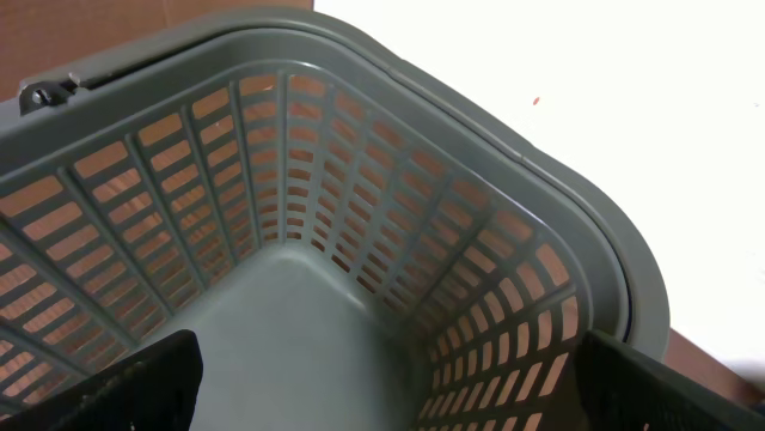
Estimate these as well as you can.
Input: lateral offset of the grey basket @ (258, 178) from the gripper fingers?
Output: 0.104 metres left
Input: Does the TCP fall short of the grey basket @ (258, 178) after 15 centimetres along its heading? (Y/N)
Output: Y
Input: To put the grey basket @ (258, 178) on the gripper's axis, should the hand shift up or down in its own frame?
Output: down
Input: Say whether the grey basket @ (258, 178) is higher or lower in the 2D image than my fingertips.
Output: higher
